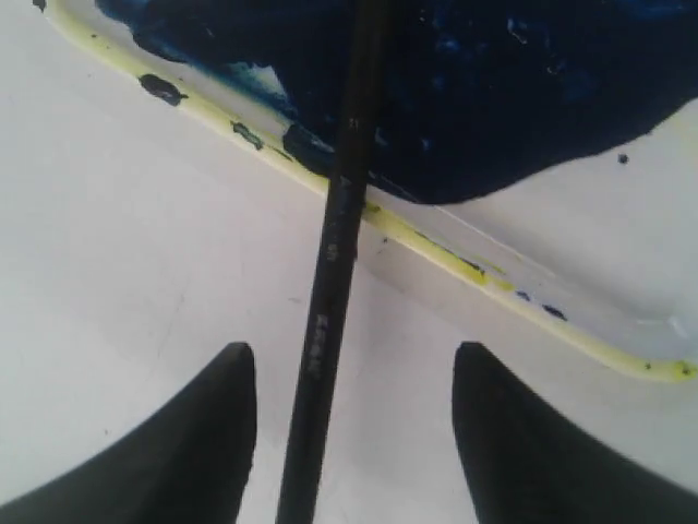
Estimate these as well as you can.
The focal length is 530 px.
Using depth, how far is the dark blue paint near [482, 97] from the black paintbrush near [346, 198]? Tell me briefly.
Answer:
Best guess: 63 mm.
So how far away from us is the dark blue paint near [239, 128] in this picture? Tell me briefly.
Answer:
Roughly 175 mm from the viewpoint.
